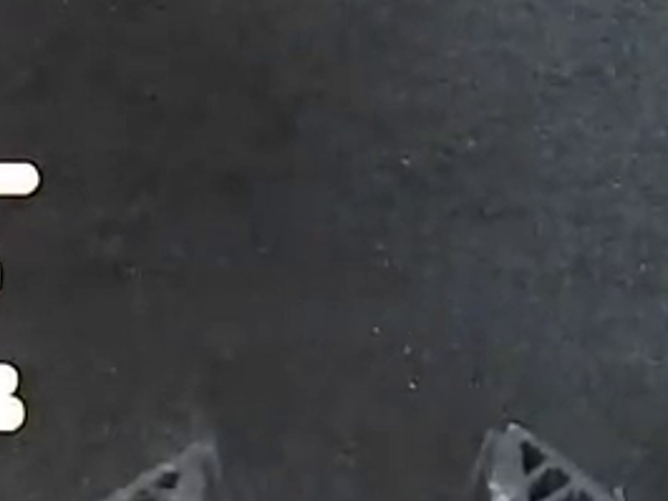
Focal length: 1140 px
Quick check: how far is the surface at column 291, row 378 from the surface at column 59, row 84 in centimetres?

The distance is about 7.2 centimeters.

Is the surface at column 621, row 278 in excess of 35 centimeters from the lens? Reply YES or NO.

NO.

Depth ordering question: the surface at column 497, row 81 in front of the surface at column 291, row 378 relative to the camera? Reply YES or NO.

NO.

